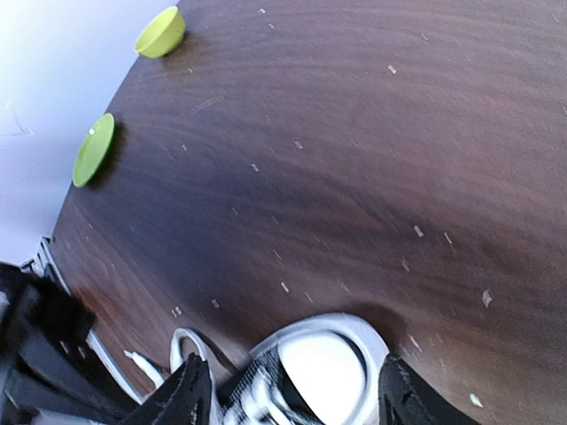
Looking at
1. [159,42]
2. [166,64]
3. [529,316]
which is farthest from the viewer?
[166,64]

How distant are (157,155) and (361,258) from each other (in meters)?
0.302

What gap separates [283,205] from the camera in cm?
25.4

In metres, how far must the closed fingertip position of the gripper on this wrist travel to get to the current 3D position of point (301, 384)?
0.087

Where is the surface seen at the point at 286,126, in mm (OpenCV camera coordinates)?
(-2, -80, 280)

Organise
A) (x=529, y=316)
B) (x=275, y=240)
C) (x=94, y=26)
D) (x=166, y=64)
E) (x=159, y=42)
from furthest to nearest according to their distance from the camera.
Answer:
(x=94, y=26) > (x=166, y=64) > (x=159, y=42) > (x=275, y=240) > (x=529, y=316)

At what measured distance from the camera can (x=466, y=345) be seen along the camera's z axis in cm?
15.6

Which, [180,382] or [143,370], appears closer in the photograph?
[180,382]

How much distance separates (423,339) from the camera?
171 mm

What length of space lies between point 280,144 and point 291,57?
0.385 ft

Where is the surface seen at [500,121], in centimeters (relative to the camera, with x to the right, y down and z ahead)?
(16.2, -6.8, 18.4)

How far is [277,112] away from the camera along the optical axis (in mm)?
291

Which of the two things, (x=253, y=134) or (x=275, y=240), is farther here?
(x=253, y=134)

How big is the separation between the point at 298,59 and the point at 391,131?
147 mm

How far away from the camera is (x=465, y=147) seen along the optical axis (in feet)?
0.635

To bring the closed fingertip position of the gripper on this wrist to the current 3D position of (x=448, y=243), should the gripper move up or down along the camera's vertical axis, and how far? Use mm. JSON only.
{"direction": "up", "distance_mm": 32}

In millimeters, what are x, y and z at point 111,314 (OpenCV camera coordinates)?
(-232, 137, 332)

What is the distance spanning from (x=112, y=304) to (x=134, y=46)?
0.606 meters

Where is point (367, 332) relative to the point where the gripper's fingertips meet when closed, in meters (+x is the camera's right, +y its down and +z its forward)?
(0.045, 0.018, 0.073)

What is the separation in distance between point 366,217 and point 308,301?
7.6 cm

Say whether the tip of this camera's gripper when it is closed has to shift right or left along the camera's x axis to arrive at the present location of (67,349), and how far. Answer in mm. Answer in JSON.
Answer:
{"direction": "left", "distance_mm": 119}

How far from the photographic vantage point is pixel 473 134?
0.193 metres

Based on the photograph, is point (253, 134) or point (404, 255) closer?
point (404, 255)

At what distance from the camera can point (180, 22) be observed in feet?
1.429

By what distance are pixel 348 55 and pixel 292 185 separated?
5.82 inches

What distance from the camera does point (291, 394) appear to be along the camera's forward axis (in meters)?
0.162

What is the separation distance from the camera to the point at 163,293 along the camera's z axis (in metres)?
0.293
